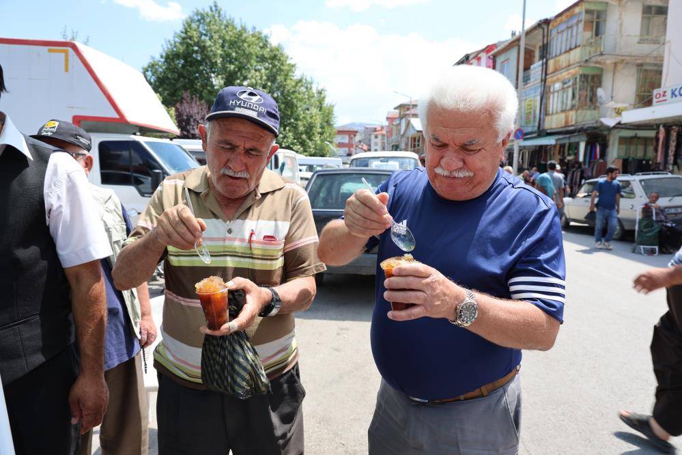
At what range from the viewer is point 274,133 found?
1.99 meters

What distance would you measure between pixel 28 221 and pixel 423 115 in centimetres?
156

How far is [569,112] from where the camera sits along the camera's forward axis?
2430 centimetres

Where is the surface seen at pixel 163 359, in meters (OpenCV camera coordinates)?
(-0.80, 0.60, 2.01)

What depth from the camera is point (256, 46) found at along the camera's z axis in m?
35.0

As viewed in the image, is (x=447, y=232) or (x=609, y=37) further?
(x=609, y=37)

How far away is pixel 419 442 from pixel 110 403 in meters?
1.83

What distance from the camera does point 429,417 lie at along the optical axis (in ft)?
5.92

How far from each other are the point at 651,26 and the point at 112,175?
999 inches

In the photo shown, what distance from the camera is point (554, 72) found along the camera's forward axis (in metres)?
26.4

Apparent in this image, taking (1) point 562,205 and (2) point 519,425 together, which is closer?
(2) point 519,425

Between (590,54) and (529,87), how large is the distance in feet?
24.7

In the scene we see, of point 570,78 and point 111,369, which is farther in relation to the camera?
point 570,78

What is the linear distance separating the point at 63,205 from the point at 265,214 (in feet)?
2.58

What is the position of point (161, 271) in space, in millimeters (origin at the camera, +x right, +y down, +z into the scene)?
(-3004, 737, 7434)

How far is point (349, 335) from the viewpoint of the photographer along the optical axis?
209 inches

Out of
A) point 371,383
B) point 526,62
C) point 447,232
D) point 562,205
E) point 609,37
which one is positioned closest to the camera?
point 447,232

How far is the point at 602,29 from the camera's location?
2269 cm

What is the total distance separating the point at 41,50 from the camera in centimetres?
719

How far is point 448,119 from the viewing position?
1656 mm

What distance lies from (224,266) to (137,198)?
260 inches

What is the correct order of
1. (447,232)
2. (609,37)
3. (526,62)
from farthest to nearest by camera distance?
(526,62) > (609,37) > (447,232)

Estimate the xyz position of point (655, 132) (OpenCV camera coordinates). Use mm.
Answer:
(14005, -4217, 19812)
